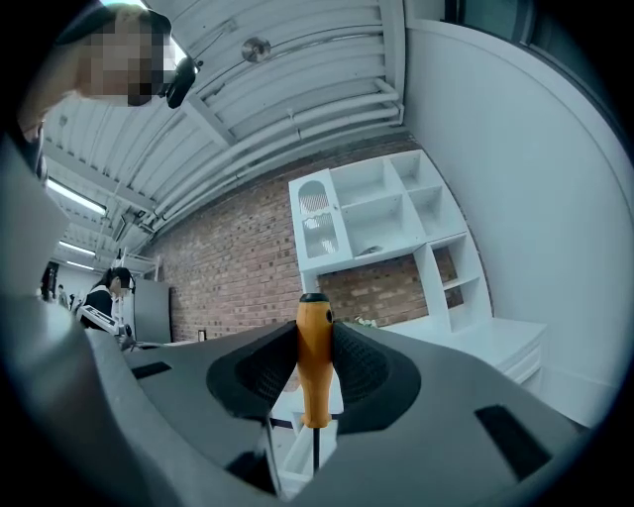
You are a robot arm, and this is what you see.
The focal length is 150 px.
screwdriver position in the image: <314, 380>
